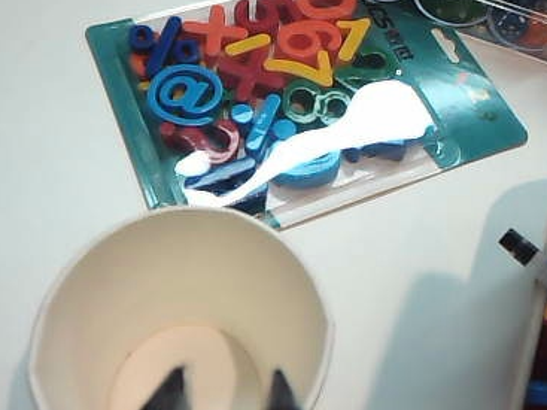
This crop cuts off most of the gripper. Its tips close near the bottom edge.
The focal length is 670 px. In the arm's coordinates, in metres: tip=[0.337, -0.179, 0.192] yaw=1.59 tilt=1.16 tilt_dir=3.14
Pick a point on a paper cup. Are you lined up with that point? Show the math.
Paper cup: pixel (73, 281)
Where the gripper would land, going straight down: below the image
Gap right in the image ≈ -0.044 m
Gap up in the image ≈ 0.048 m
Image right, in the arm's axes = (cos(yaw), sin(yaw)) = (cos(1.59), sin(1.59)) = (-0.019, 1.000)
Image up, in the arm's axes = (-sin(yaw), cos(yaw)) = (-1.000, -0.019)
Move = gap right · image right + gap up · image up = -0.044 · (-0.019, 1.000) + 0.048 · (-1.000, -0.019) = (-0.047, -0.045) m
New position = tip + move = (0.337, -0.179) + (-0.047, -0.045) = (0.290, -0.224) m
Length of the move = √((-0.047)² + (-0.045)²) = 0.065 m
Lined up (within 0.02 m)? 0.065 ≥ 0.02, so no
